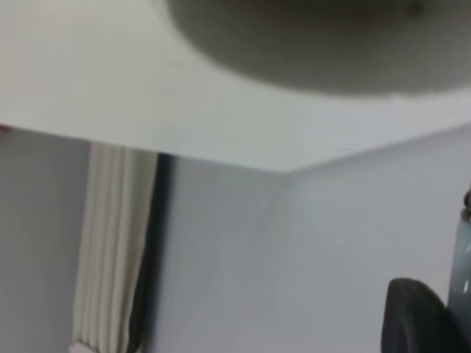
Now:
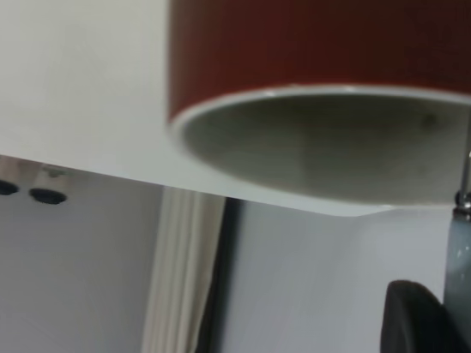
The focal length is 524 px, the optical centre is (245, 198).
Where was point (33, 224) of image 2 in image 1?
out of view
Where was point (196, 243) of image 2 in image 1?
[128, 207]
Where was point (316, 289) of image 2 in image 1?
[253, 245]
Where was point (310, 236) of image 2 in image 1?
[247, 193]
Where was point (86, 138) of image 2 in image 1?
[9, 85]
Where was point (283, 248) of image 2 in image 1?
[219, 207]
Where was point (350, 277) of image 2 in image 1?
[287, 230]
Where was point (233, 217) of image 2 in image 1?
[165, 179]
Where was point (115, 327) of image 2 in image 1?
[43, 298]
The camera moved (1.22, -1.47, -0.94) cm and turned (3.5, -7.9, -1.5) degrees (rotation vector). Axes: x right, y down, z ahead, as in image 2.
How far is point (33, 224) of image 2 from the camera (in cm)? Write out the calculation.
Same point in image 1: out of view, so can't triangulate
Estimated depth: about 140.7 cm
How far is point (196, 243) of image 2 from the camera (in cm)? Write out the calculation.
Same point in image 1: (128, 207)
Lens distortion: small
Without the rotation = (128, 207) rotated by (-3.5, 7.9, 1.5) degrees = (201, 237)
Parallax in y = 237 - 243 = -6 px, too small to triangulate
Estimated depth: about 116.6 cm
